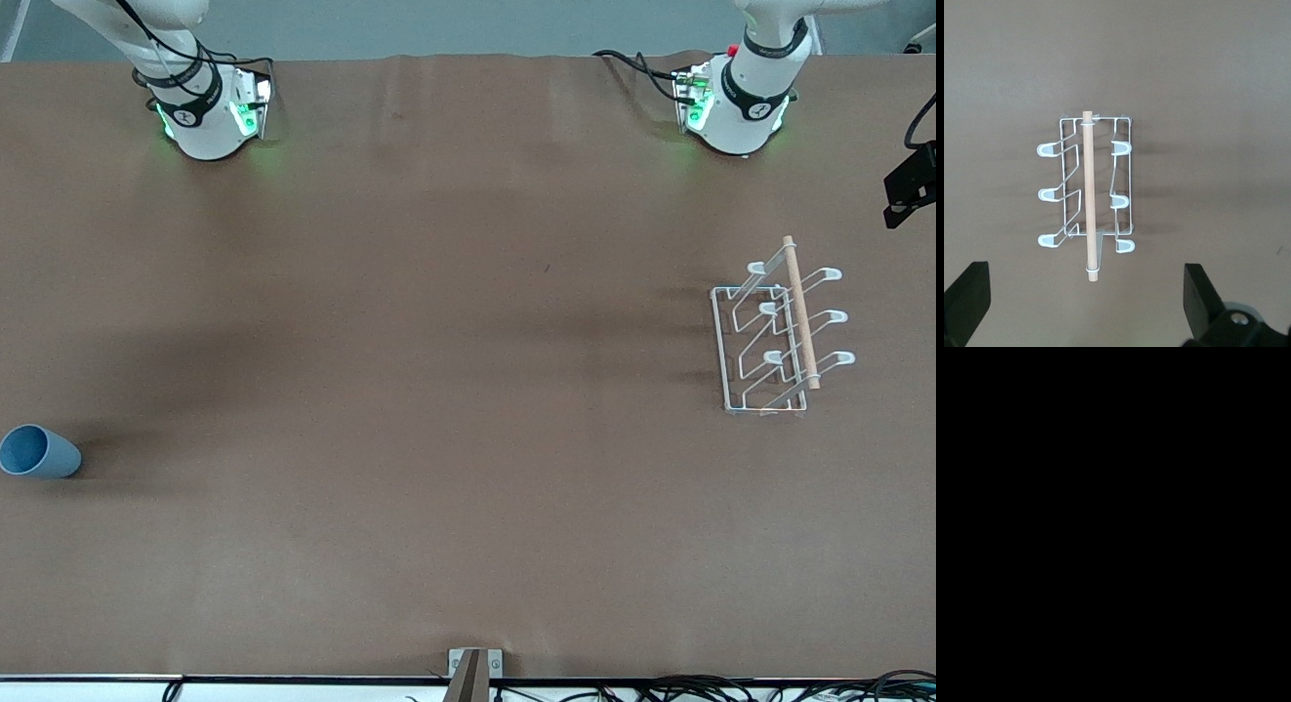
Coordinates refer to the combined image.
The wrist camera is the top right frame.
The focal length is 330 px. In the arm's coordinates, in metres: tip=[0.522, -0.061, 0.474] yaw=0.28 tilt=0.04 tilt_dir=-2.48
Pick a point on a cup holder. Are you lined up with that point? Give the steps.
Cup holder: at (1090, 197)
Where the gripper would land: (1111, 165)
Gap right in the picture ≈ -0.025 m
Gap up in the picture ≈ -0.025 m
Picture right, in the arm's axes = (cos(yaw), sin(yaw)) = (cos(0.28), sin(0.28)) = (0.961, 0.276)
Picture up, in the arm's axes = (-sin(yaw), cos(yaw)) = (-0.276, 0.961)
Move = gap right × picture right + gap up × picture up = -0.025 × (0.961, 0.276) + (-0.025) × (-0.276, 0.961) = (-0.017, -0.031) m
New position = tip + move = (0.522, -0.061) + (-0.017, -0.031) = (0.505, -0.092) m
Distance to move = √((-0.017)² + (-0.031)²) = 0.035 m
Lined up (within 0.02 m)? 0.035 ≥ 0.02, so no
